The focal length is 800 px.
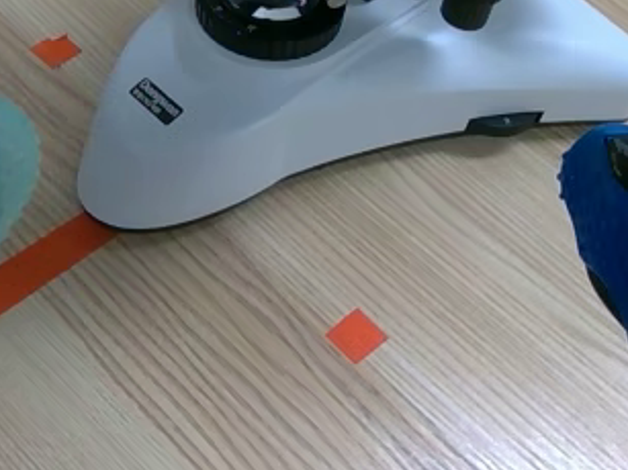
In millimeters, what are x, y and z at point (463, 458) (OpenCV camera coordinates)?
(59, 87, 325)

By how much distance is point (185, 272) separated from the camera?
35.2 cm

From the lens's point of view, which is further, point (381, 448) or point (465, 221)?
point (465, 221)

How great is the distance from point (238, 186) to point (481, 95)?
0.410ft

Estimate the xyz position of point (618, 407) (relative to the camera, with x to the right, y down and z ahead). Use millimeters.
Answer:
(130, 73, 344)

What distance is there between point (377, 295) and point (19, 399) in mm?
149

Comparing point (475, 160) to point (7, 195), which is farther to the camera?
point (475, 160)

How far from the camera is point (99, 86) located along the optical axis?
40.1 centimetres

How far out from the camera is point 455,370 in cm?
34.4

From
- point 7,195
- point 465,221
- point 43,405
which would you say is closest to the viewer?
point 7,195

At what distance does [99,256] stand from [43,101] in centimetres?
9.4

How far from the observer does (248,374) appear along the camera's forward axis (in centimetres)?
33.2

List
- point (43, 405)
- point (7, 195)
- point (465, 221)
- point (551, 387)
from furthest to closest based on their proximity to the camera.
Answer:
point (465, 221), point (551, 387), point (43, 405), point (7, 195)

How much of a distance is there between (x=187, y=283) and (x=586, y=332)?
0.178 meters

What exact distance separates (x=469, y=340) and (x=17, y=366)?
184mm

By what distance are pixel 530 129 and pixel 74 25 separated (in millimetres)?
249

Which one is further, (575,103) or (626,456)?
(575,103)

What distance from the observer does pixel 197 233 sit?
362 mm

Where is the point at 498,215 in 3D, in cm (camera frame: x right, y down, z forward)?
(9.0, -1.0, 38.9)

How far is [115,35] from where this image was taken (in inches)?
16.61

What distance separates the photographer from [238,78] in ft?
1.067

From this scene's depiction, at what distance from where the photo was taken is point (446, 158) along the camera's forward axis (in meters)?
0.404

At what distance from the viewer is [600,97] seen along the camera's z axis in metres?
0.401
